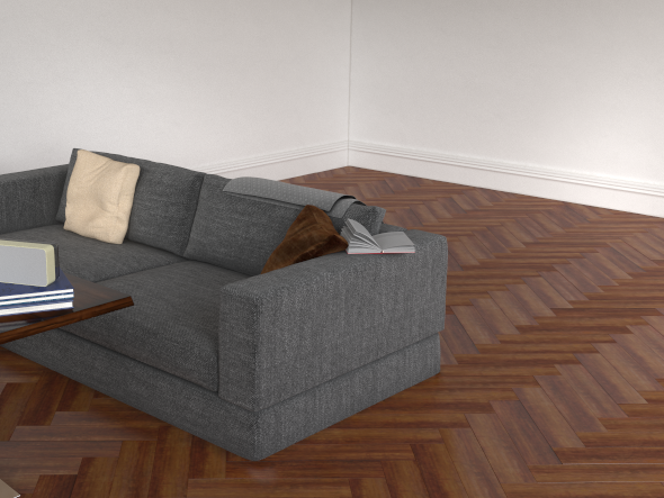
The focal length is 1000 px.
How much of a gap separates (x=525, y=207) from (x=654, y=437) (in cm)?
405

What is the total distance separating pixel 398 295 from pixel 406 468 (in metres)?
0.81

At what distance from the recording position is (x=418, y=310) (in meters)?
4.39

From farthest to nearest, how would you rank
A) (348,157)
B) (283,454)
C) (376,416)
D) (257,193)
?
1. (348,157)
2. (257,193)
3. (376,416)
4. (283,454)

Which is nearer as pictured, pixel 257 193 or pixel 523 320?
pixel 257 193

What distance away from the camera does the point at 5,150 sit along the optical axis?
21.7 feet

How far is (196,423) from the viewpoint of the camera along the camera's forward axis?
3893mm

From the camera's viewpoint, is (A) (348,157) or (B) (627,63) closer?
(B) (627,63)

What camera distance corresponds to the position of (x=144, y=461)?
3.70 metres

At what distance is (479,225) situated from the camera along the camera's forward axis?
7355 mm

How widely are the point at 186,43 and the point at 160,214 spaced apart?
9.75ft

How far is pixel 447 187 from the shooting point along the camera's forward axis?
866 centimetres

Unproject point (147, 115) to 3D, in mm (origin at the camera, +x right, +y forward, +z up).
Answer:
(-1411, 7547, 1028)

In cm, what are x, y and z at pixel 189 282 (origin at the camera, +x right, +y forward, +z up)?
(-65, 455, -16)

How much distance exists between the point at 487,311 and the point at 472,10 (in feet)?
12.3

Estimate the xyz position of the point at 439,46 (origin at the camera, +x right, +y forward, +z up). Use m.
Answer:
(0.92, 8.67, 1.75)

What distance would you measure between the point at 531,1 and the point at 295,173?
250cm

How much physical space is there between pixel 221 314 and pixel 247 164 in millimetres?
4899

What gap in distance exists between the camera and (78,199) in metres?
5.36

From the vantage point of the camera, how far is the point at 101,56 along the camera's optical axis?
7107 millimetres

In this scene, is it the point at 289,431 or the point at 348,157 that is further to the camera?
the point at 348,157

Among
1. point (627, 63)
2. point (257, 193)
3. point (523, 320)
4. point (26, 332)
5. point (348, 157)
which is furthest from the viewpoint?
point (348, 157)

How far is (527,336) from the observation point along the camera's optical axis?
5120 mm
